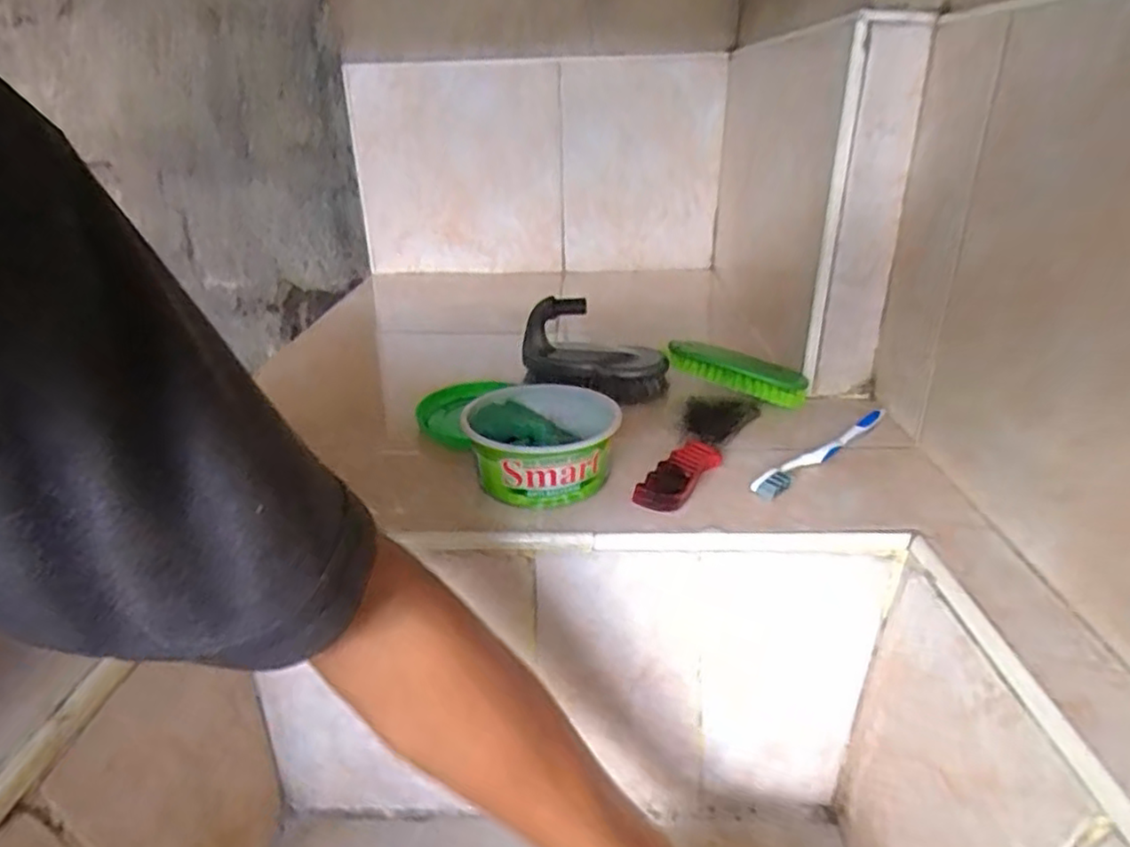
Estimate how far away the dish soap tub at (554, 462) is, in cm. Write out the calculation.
Edge pixels: (459, 425), (620, 425)
Actual size across the line of sight ≈ 11.6 cm
Apparent size = 620 − 459 = 161 px
Focal length ≈ 690 px
Distance = focal length × actual size ÷ apparent size = 690 × 11.6 ÷ 161 = 49.7 cm
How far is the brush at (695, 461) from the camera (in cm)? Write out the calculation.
Edge pixels: (731, 396), (642, 507)
Actual size across the line of sight ≈ 10.8 cm
Apparent size = √((731 − 642)² + (507 − 396)²) = 142 px
Distance = focal length × actual size ÷ apparent size = 690 × 10.8 ÷ 142 = 52.5 cm
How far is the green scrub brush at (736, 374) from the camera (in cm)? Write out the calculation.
Edge pixels: (666, 350), (807, 395)
Actual size across the line of sight ≈ 13.3 cm
Apparent size = √((807 − 666)² + (395 − 350)²) = 148 px
Distance = focal length × actual size ÷ apparent size = 690 × 13.3 ÷ 148 = 62.0 cm
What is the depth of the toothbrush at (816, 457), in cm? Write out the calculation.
Edge pixels: (755, 494), (883, 409)
Actual size across the line of sight ≈ 11.5 cm
Apparent size = √((883 − 755)² + (494 − 409)²) = 154 px
Distance = focal length × actual size ÷ apparent size = 690 × 11.5 ÷ 154 = 51.5 cm
